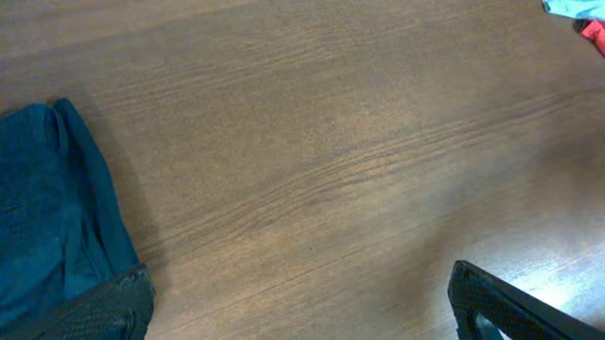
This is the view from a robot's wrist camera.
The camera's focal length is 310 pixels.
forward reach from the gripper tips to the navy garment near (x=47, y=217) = 6.1 inches.
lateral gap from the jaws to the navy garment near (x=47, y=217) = 9.0 inches to the left.
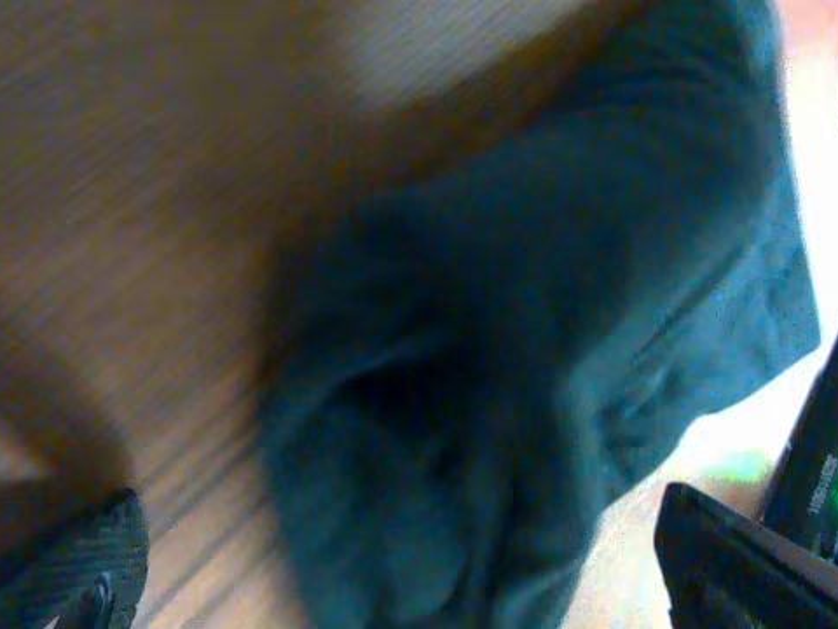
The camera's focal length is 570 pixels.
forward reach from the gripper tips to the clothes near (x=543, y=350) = 1.3 inches.
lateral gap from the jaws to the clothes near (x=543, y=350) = 1.2 inches to the right.
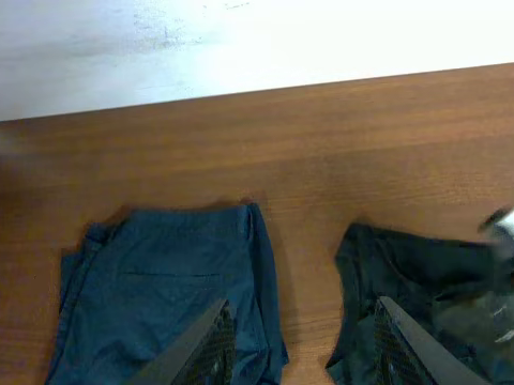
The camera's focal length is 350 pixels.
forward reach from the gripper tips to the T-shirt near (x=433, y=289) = 11.4 inches.
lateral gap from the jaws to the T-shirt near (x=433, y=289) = 6.7 inches to the right.
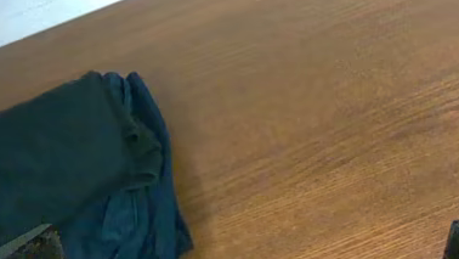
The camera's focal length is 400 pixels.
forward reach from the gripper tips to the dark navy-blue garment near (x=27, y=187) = 6.5 inches.
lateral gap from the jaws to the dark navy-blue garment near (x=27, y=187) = 6.8 inches to the left.
